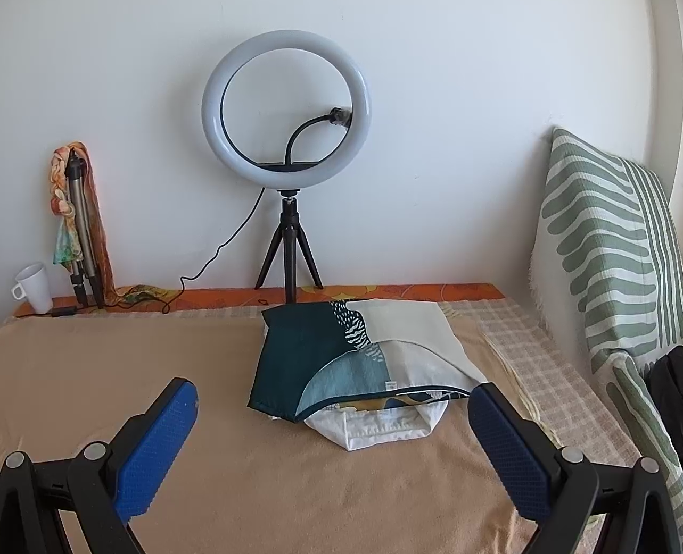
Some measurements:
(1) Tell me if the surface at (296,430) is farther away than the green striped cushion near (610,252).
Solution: nope
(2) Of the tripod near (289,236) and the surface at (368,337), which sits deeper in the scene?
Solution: The tripod near (289,236) is more distant.
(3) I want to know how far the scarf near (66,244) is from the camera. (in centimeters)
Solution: Estimated at 45.2 cm.
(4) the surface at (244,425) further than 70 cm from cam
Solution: nope
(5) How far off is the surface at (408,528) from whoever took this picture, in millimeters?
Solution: I'd say 237 mm.
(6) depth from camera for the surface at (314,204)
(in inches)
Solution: Somewhere near 23.0 in.
